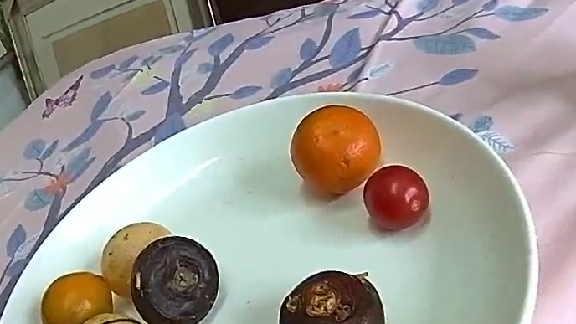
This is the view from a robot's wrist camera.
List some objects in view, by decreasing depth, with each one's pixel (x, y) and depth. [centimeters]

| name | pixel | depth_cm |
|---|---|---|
| small beige potato | [119, 255] | 24.5 |
| orange tangerine | [335, 148] | 24.5 |
| red cherry tomato | [395, 197] | 22.0 |

